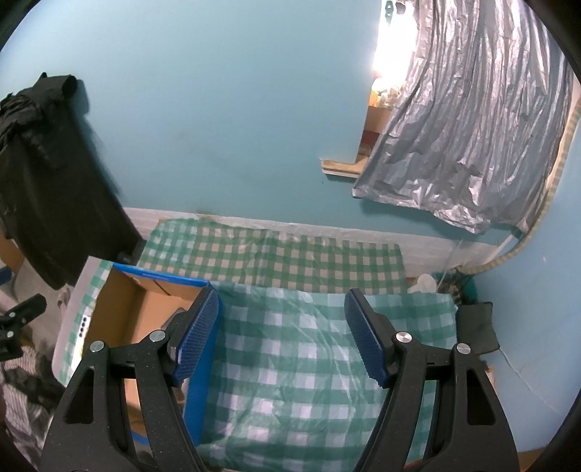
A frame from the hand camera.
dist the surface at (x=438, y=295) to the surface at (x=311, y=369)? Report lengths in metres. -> 0.343
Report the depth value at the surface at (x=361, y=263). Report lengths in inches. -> 34.7
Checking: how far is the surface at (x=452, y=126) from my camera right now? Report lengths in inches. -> 17.1
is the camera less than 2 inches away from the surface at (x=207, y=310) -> no
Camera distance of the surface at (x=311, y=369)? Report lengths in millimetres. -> 359
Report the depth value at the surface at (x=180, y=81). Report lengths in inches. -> 19.1
